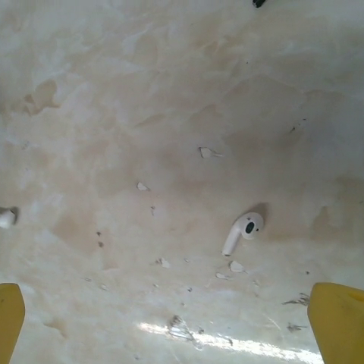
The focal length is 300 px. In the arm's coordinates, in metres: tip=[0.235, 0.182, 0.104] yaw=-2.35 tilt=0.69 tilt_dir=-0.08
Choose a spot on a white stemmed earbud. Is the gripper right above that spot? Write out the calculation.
White stemmed earbud: pixel (242, 232)
Going straight down, the gripper lands at: (241, 252)
Gap right in the image ≈ 0.004 m
Gap up in the image ≈ 0.013 m
Image right, in the arm's axes = (cos(yaw), sin(yaw)) = (cos(-2.35), sin(-2.35)) = (-0.703, -0.711)
Image up, in the arm's axes = (-sin(yaw), cos(yaw)) = (0.711, -0.703)
Move = gap right * image right + gap up * image up = 0.004 * (-0.703, -0.711) + 0.013 * (0.711, -0.703) = (0.006, -0.012) m
New position = tip + move = (0.235, 0.182) + (0.006, -0.012) = (0.241, 0.170) m
Distance to move = sqrt(0.006^2 + (-0.012)^2) = 0.013 m
Lined up (within 0.02 m)? 0.013 < 0.02, so yes
